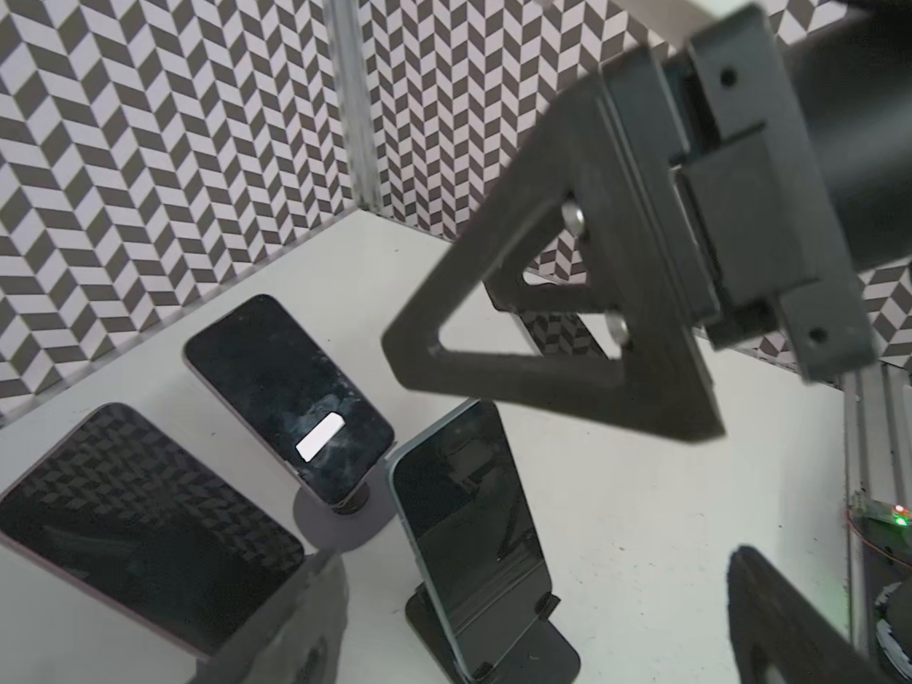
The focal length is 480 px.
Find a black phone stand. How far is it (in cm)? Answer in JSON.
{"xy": [535, 653], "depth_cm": 33.2}
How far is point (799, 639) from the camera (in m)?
0.068
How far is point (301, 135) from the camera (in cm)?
67.2
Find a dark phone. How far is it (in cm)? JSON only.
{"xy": [457, 489], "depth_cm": 26.7}
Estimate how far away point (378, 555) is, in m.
0.376
